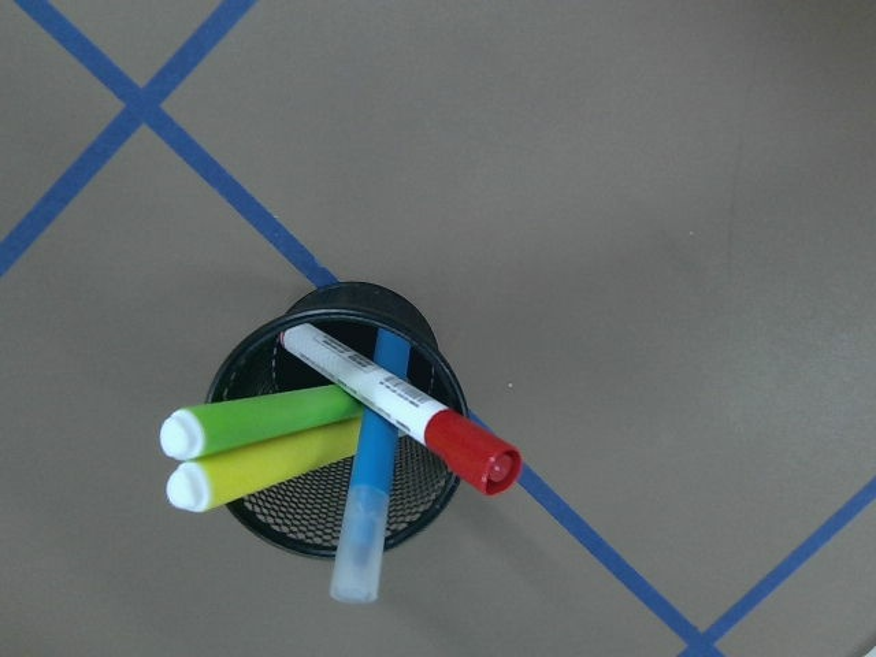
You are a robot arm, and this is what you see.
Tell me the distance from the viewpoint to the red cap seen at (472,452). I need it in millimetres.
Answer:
186 mm
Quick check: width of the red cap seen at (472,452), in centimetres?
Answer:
1.6 cm
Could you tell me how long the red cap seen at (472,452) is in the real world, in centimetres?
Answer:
3.3 cm
